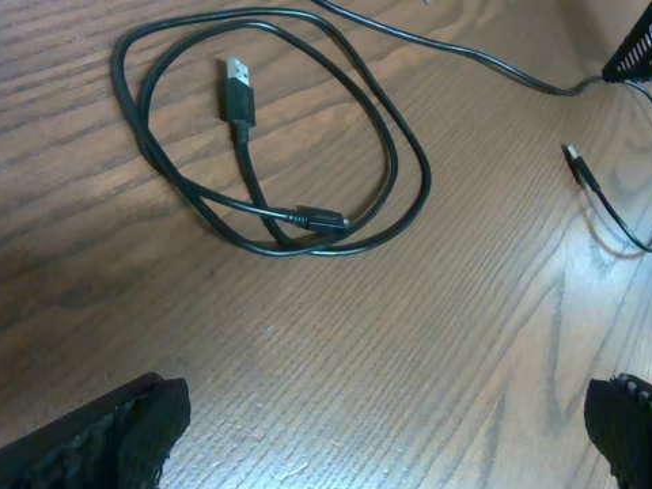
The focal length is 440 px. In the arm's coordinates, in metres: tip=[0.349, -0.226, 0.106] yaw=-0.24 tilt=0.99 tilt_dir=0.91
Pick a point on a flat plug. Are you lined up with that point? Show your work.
Flat plug: pixel (235, 90)
Spot straight below the gripper: (245, 416)
Offset right in the image ≈ -0.030 m
Offset up in the image ≈ 0.147 m
Image right, in the arm's axes = (cos(yaw), sin(yaw)) = (cos(-0.24), sin(-0.24)) = (0.971, -0.238)
Image up, in the arm's axes = (-sin(yaw), cos(yaw)) = (0.238, 0.971)
Move = offset right × image right + offset up × image up = -0.030 × (0.971, -0.238) + 0.147 × (0.238, 0.971) = (0.006, 0.150) m
Target = tip + move = (0.349, -0.226) + (0.006, 0.150) = (0.355, -0.076) m
Distance to move = √(0.006² + 0.150²) = 0.150 m
Lined up (within 0.02 m)? 0.150 ≥ 0.02, so no
